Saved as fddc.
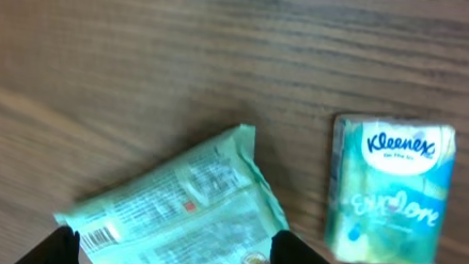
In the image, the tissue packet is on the right.
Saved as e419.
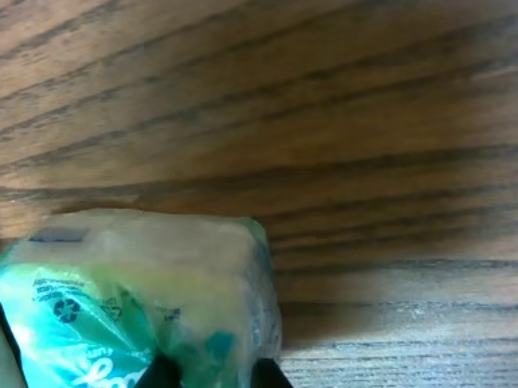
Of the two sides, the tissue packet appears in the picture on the left.
